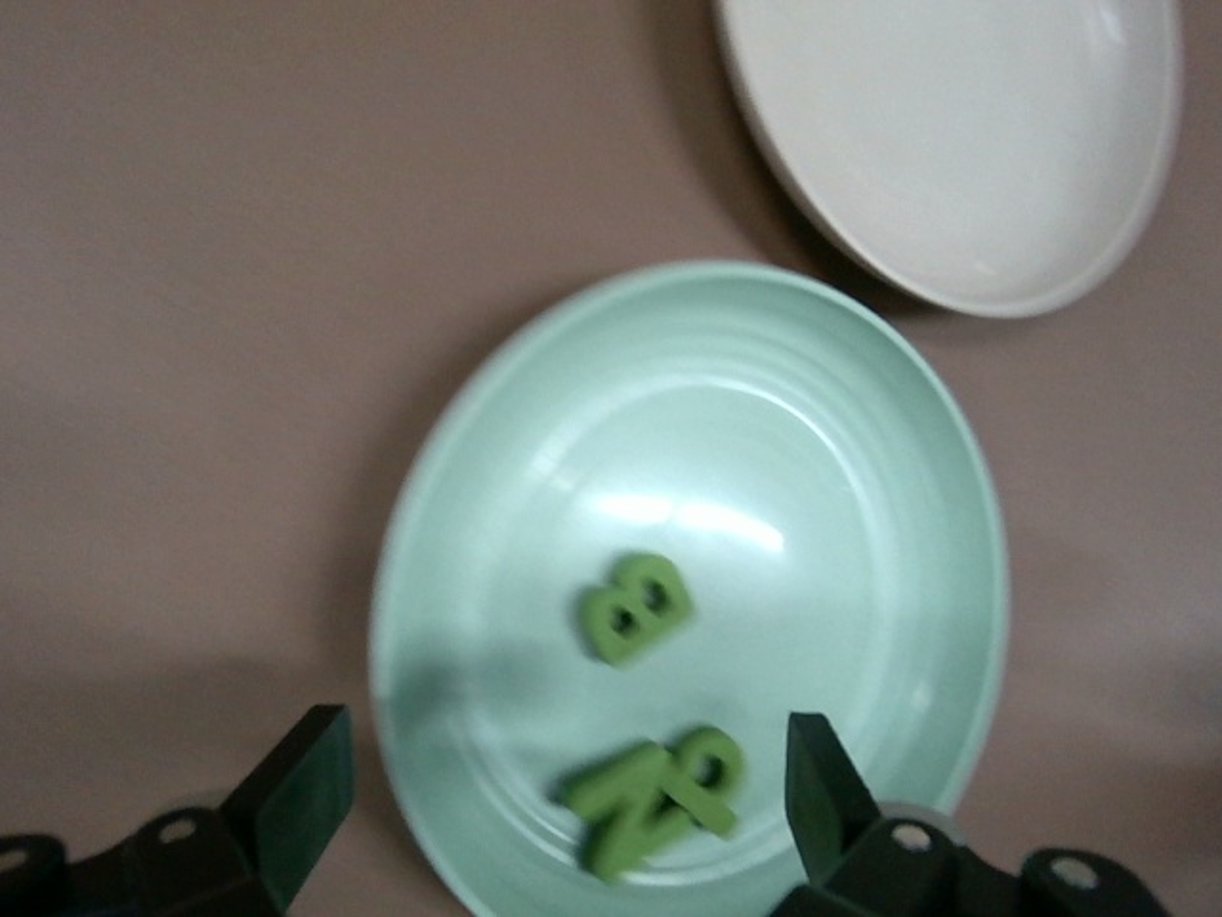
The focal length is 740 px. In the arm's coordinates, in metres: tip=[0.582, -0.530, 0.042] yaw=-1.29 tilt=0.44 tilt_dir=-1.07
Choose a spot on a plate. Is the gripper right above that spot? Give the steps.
Plate: pixel (718, 419)
Going straight down, the gripper lands at: (517, 697)
Error right in the image ~ 0.064 m
Error up in the image ~ 0.076 m
Image right, in the arm's axes = (cos(yaw), sin(yaw)) = (cos(-1.29), sin(-1.29)) = (0.277, -0.961)
Image up, in the arm's axes = (-sin(yaw), cos(yaw)) = (0.961, 0.277)
Move = error right * image right + error up * image up = 0.064 * (0.277, -0.961) + 0.076 * (0.961, 0.277) = (0.091, -0.040) m
Goal = tip + move = (0.582, -0.530) + (0.091, -0.040) = (0.673, -0.570) m
Distance to move = sqrt(0.091**2 + (-0.040)**2) = 0.099 m
Lined up (within 0.02 m)? 0.099 >= 0.02, so no
